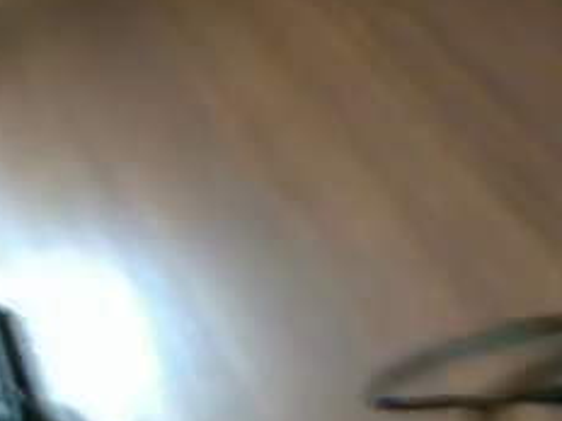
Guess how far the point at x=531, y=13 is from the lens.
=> 486 mm.
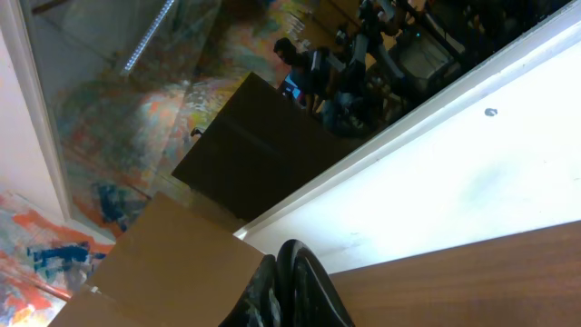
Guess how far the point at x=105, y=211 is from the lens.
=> 2204 mm.
